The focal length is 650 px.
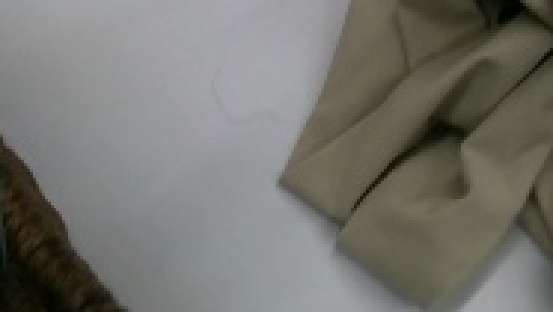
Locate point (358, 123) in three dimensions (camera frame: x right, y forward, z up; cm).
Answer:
(3.0, 24.5, 1.3)

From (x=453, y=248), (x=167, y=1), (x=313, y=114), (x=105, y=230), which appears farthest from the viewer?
(x=167, y=1)

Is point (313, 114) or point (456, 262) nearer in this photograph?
point (456, 262)

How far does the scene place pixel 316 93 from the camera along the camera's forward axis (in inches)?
10.42

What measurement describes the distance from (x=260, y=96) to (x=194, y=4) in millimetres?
57

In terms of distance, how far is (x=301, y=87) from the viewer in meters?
0.27

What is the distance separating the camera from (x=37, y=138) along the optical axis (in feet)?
0.83

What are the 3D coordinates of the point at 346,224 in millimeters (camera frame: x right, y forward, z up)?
(24, 232, -24)

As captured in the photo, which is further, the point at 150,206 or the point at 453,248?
the point at 150,206

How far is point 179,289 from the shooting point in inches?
8.97

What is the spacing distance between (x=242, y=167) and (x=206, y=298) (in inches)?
2.03

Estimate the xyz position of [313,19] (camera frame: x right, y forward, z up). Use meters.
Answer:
(0.016, 0.282, 0.060)

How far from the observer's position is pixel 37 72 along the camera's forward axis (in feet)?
0.88

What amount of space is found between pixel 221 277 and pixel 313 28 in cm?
11.6

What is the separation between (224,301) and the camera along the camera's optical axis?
0.742ft

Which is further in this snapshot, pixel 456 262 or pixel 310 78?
pixel 310 78

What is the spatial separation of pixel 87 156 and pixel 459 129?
0.14 metres

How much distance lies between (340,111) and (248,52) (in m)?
0.05

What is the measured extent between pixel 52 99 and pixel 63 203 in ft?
0.16

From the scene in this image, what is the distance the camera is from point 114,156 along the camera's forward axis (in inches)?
9.85

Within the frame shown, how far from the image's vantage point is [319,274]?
23.1 centimetres

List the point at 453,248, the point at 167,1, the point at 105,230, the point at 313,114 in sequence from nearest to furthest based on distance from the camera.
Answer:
the point at 453,248
the point at 105,230
the point at 313,114
the point at 167,1

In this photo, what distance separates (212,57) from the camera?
0.891ft
